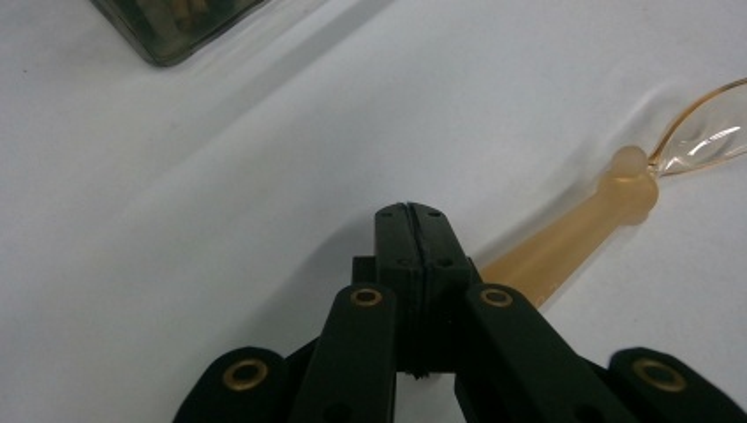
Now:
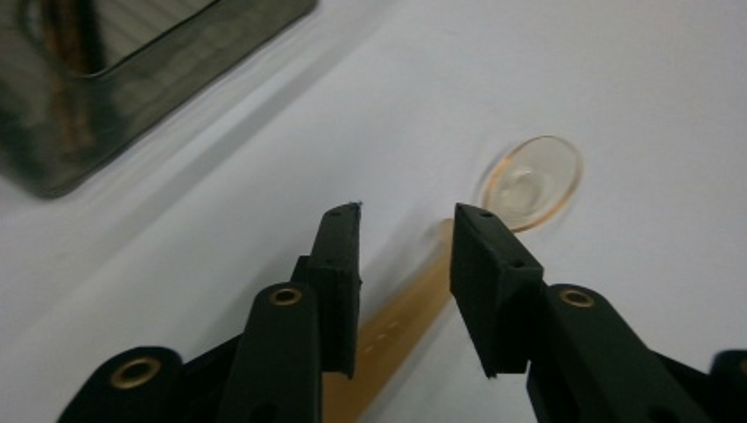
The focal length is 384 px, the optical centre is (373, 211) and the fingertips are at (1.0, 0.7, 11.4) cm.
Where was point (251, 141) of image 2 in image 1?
[363, 27]
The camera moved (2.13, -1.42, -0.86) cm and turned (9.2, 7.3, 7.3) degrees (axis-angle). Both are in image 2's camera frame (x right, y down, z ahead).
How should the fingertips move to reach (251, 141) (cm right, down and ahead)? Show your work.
Match in image 1: (363, 27)
Lens distortion: small
Corrected for the turn = (363, 27) rotated by (-9.2, -7.3, -7.3) degrees = (297, 101)
Shift in x = 297 - 251 = 46 px
Pixels from centre = 297 - 373 = -76 px
Depth = (focal length * move right - pixels from centre * move ahead) / shift = (384 * 2.13 - (-76) * (-0.86)) / 46 = (817.92 - 65.36) / 46 = 752.56 / 46 = 16.4 cm
Right of the camera = (x - centre x) * depth / focal length = (251 - 373) * 16.4 / 384 = -5.2 cm
Down from the camera = (y - centre y) * depth / focal length = (141 - 211) * 16.4 / 384 = -3.0 cm
From the fingertips = (right, down, depth) - fingertips = (-5.2, -3.0, 16.4) - (1.0, 0.7, 11.4) = (-6.2, -3.7, 5.0) cm
Would the fingertips close on that exact spot? no
